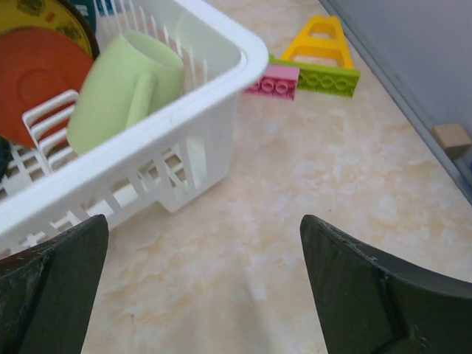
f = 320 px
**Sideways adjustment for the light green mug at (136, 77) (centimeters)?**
Left: 5.3cm

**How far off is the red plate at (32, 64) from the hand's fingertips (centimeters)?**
~25.9cm

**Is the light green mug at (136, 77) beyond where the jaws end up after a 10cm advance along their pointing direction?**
Yes

